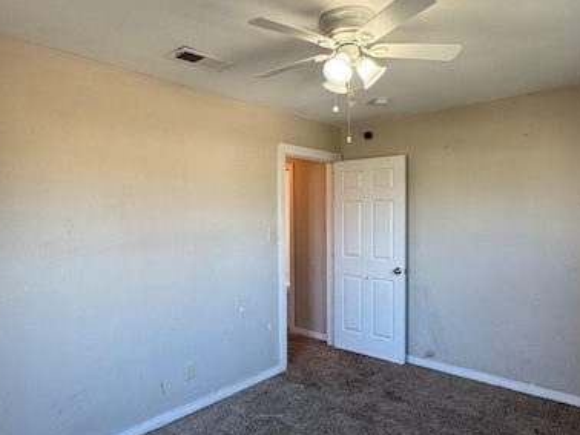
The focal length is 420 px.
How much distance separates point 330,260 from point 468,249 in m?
1.45

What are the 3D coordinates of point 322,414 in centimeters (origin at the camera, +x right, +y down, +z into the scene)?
(24, 144, 309)

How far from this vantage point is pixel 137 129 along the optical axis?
2.87 m

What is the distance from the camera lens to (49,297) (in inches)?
96.9

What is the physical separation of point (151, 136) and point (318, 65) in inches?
48.6

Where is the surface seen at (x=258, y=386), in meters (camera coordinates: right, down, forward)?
(-0.26, 1.43, 3.60)

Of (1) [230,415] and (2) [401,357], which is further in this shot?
(2) [401,357]

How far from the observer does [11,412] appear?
231 centimetres

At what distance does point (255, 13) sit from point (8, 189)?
1.61m

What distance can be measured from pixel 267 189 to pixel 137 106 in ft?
4.38

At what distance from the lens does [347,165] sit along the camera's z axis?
445 cm

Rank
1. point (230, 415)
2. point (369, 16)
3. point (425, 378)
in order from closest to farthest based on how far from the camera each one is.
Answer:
point (369, 16) < point (230, 415) < point (425, 378)

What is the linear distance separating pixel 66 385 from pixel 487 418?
110 inches

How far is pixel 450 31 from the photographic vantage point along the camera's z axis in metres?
2.21

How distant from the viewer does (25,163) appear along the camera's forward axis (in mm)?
2365

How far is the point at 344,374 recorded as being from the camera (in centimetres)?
384

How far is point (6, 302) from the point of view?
7.53 feet

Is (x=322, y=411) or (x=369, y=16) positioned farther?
(x=322, y=411)

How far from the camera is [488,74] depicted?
2.92m

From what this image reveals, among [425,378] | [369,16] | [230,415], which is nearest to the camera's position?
[369,16]

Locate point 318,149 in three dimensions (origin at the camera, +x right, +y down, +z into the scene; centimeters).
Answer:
(30, -70, 435)

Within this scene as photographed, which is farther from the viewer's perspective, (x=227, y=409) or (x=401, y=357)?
(x=401, y=357)

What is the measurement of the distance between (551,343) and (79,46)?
390 cm
